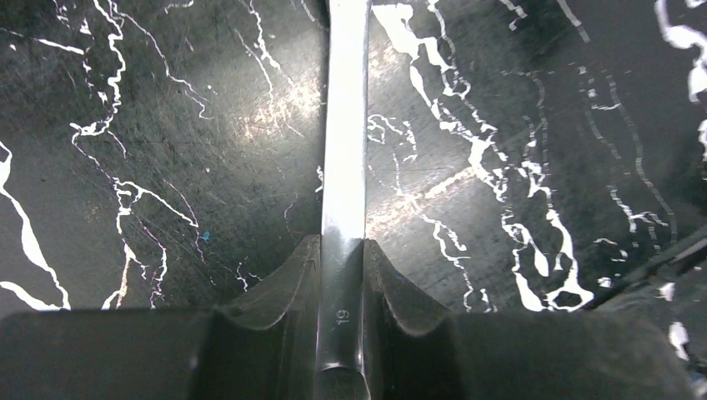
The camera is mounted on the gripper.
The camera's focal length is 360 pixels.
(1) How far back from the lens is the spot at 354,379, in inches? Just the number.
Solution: 5.5
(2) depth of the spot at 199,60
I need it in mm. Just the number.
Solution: 163
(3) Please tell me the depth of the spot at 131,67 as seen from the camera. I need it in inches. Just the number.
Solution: 6.2
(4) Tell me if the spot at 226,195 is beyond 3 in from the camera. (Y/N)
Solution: Y
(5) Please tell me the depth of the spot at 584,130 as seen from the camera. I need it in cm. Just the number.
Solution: 19.5
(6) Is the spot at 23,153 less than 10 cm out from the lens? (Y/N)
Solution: N
